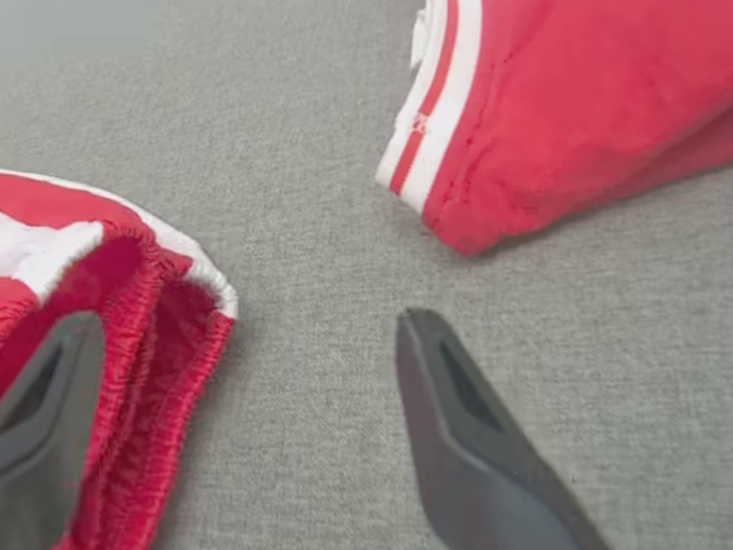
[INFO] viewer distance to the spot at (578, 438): 16.0 centimetres
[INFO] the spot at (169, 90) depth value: 31.5 centimetres
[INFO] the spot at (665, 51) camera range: 17.6 centimetres
